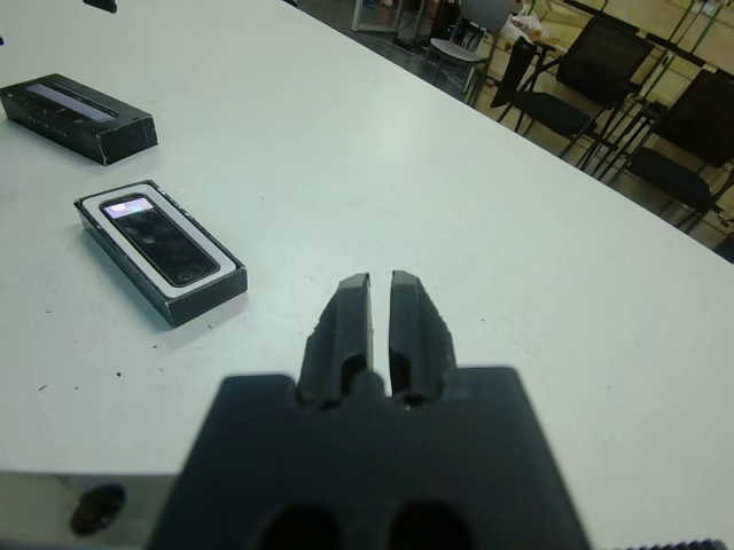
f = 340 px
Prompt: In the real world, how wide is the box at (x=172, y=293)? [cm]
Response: 5.0 centimetres

